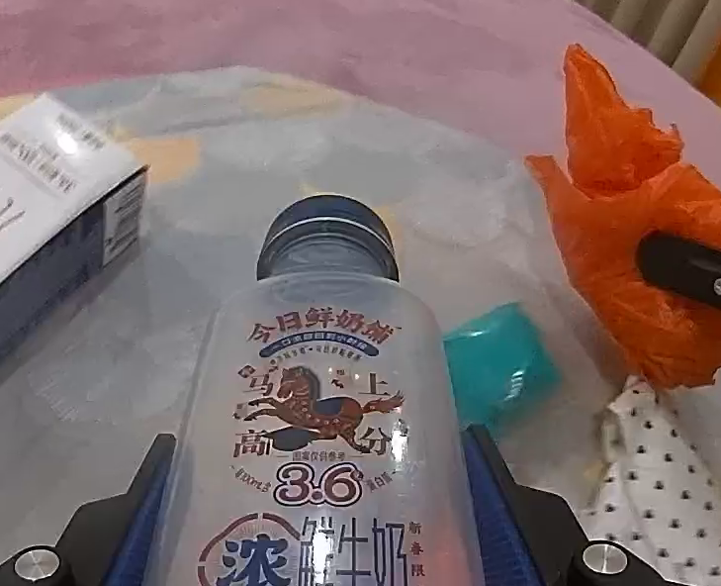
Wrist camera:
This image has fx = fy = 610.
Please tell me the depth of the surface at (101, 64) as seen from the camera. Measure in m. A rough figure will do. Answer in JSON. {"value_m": 0.65}
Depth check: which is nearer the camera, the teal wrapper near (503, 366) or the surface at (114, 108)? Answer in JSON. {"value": "teal wrapper near (503, 366)"}
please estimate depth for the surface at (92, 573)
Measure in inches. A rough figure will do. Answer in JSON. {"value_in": 3}
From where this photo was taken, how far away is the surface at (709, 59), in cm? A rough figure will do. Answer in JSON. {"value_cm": 163}
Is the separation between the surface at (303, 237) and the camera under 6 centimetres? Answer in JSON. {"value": false}
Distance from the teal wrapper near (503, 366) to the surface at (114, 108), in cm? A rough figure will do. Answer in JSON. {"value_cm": 21}
